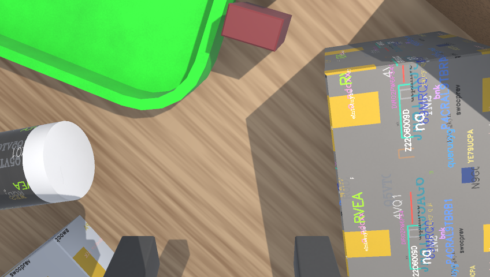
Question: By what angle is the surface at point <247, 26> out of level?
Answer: roughly 0°

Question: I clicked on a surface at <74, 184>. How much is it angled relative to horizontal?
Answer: roughly 90°

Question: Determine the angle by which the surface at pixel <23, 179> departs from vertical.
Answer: roughly 89°

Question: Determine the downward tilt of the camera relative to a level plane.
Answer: roughly 69°

